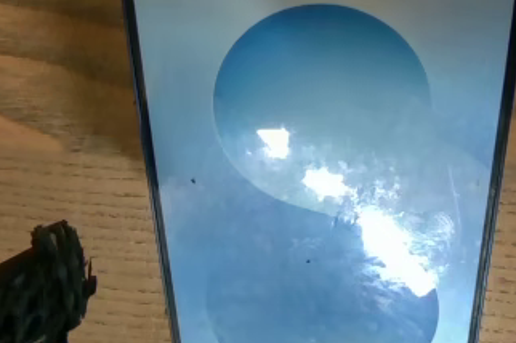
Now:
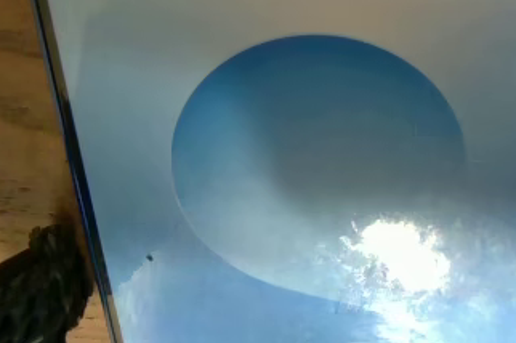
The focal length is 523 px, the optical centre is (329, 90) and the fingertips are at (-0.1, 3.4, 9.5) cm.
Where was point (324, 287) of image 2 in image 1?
[325, 205]
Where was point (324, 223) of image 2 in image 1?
[325, 153]
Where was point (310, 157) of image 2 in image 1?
[316, 99]
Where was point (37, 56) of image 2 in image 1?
[115, 26]
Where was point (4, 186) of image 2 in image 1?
[79, 129]
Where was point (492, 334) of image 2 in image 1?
[457, 243]
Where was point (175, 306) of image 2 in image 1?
[209, 222]
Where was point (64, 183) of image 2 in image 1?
[130, 121]
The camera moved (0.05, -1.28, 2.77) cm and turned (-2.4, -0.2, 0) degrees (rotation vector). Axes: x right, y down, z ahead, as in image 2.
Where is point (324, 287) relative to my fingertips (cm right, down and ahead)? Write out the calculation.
Same point in image 1: (325, 205)
Lens distortion: small
Without the rotation = (325, 205) rotated by (2.4, 0.2, 0) degrees = (327, 182)
Disparity in y = 182 - 287 = -105 px
Pixels from centre = 182 - 90 = 92 px
Depth = (focal length · move down - pixels from centre · move ahead) / disparity = (523 · (-1.28) - 92 · 2.77) / (-105) = (-669.44 - 254.84) / (-105) = -924.28 / (-105) = 8.8 cm
Right of the camera = (x - centre x) · depth / focal length = (324 - 329) · 8.8 / 523 = -0.1 cm
Down from the camera = (y - centre y) · depth / focal length = (287 - 90) · 8.8 / 523 = 3.3 cm
From the fingertips = (right, down, depth) - fingertips = (-0.1, 3.3, 8.8) - (-0.1, 3.4, 9.5) = (0.0, -0.1, -0.7) cm
Between the fingers? yes
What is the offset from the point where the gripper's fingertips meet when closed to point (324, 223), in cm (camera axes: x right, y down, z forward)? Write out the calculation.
Same point in image 1: (325, 153)
Lens distortion: small
Without the rotation = (325, 153) rotated by (2.4, 0.2, 0) degrees = (327, 131)
Disparity in y = 131 - 223 = -92 px
Pixels from centre = 131 - 90 = 41 px
Depth = (focal length · move down - pixels from centre · move ahead) / disparity = (523 · (-1.28) - 41 · 2.77) / (-92) = (-669.44 - 113.57) / (-92) = -783.01 / (-92) = 8.5 cm
Right of the camera = (x - centre x) · depth / focal length = (324 - 329) · 8.5 / 523 = -0.1 cm
Down from the camera = (y - centre y) · depth / focal length = (223 - 90) · 8.5 / 523 = 2.2 cm
From the fingertips = (right, down, depth) - fingertips = (-0.1, 2.2, 8.5) - (-0.1, 3.4, 9.5) = (0.0, -1.2, -1.0) cm
Between the fingers? maybe
